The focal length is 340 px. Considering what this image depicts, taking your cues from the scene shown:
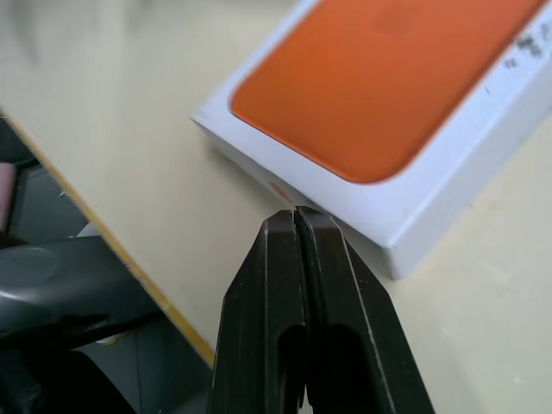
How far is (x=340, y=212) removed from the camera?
9.6 centimetres

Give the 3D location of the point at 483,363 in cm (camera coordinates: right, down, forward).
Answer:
(6.5, 4.8, 10.3)

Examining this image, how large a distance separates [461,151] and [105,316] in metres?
0.355

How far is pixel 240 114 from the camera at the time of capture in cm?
12.9

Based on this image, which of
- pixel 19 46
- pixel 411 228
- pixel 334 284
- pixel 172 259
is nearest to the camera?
pixel 334 284

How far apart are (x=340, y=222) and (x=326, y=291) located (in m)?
0.039

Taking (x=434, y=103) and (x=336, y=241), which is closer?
(x=336, y=241)

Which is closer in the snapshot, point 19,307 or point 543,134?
point 543,134

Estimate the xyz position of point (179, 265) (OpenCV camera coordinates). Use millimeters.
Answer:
(-42, 27, 156)

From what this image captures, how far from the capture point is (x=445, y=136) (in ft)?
0.310

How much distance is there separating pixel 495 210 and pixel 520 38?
0.053m

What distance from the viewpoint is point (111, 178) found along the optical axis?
195 mm

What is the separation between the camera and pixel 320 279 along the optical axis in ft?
0.208

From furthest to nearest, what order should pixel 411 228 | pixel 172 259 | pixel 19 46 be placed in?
pixel 19 46 > pixel 172 259 > pixel 411 228

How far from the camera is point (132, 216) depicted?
17.8 cm

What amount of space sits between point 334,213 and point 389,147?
0.026 m

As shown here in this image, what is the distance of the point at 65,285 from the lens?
0.315 metres

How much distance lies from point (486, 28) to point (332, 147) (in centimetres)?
5.9

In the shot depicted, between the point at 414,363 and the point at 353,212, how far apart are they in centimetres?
4.7

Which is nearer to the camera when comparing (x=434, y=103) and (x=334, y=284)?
(x=334, y=284)

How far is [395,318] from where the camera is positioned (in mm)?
60

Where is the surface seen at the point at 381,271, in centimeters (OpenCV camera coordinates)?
(3.7, 2.1, 11.3)

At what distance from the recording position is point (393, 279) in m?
0.115
